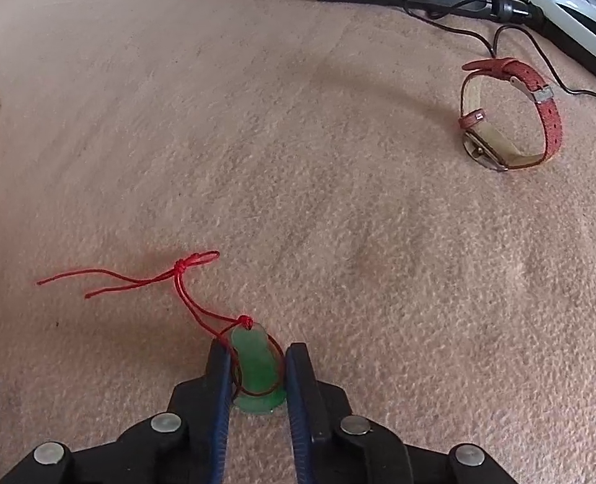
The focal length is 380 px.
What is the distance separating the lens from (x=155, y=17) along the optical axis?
26.0 centimetres

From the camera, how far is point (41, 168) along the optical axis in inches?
6.79

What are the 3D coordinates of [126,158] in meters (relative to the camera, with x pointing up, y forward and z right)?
(0.042, 0.175, -0.085)

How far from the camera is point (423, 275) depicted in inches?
5.72

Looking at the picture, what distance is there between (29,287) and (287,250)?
114mm

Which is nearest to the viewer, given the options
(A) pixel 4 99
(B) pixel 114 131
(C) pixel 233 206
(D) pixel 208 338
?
(D) pixel 208 338

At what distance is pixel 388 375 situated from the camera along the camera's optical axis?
12.5cm

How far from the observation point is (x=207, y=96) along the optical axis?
7.88 inches

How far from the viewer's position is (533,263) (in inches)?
5.93

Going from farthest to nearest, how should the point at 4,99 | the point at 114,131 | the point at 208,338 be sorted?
the point at 4,99, the point at 114,131, the point at 208,338

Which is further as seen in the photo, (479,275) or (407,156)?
(407,156)

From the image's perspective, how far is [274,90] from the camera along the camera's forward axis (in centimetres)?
20.3

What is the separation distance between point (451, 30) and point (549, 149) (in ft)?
0.538

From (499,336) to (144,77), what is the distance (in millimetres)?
239

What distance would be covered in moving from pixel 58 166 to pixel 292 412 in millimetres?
172

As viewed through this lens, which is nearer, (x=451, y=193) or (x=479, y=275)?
(x=479, y=275)

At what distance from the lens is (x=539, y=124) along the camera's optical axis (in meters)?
0.203

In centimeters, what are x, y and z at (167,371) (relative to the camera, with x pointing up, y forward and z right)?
(-4.6, 12.3, -4.5)

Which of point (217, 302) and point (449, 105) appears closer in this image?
point (217, 302)

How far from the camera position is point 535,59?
25.0 centimetres

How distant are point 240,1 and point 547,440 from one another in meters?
0.350

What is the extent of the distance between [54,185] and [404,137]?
182mm

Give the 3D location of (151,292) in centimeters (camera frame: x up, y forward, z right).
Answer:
(-1.9, 13.9, -5.6)
